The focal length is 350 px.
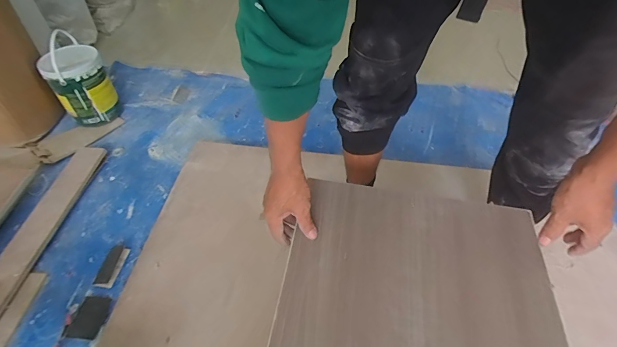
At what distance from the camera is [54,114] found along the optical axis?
45.81 inches

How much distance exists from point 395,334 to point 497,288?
17.2cm

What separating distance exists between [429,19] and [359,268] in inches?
15.63

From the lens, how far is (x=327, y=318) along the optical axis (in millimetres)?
482

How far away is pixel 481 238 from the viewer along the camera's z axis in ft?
1.85

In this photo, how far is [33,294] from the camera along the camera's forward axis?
800 mm

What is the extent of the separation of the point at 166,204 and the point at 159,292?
0.800ft

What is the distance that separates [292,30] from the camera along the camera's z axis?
347mm

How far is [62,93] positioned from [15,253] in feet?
1.61

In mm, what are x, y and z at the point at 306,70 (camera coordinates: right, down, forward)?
(-2, -112, 379)

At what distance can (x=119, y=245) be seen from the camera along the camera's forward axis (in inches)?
34.65

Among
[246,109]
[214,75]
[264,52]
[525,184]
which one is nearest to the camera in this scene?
[264,52]

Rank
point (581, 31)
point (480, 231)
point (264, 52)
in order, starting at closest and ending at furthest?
point (264, 52), point (581, 31), point (480, 231)

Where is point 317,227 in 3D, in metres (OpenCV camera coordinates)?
(0.014, 0.087, 0.565)

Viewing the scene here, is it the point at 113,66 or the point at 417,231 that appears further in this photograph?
the point at 113,66

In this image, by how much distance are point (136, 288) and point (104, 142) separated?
21.33 inches

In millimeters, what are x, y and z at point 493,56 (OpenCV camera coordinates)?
(715, -454, 1344)

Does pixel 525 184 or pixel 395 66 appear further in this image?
pixel 525 184

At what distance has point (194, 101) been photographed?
1258 millimetres

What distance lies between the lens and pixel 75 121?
114.0 cm

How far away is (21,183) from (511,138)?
122.3 cm

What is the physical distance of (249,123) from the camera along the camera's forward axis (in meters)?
1.19

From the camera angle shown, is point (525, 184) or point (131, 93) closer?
point (525, 184)
